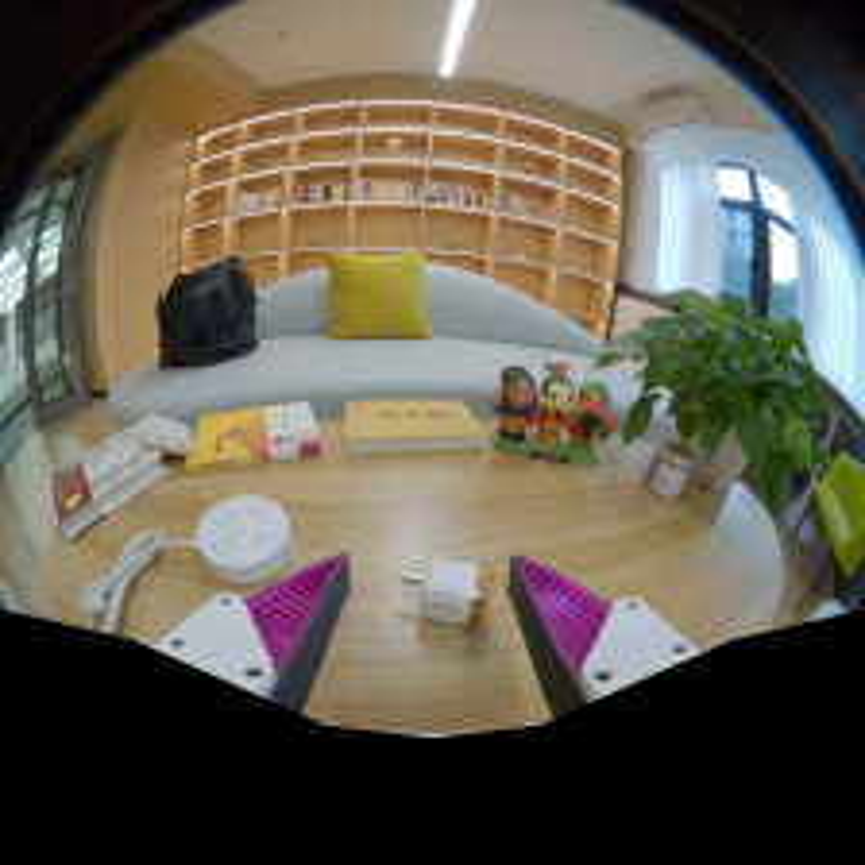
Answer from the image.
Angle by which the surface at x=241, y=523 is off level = 3°
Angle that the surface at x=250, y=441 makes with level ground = 1°
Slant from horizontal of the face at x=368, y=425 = 2°
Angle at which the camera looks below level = 28°
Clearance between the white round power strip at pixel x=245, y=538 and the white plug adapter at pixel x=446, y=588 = 131 mm
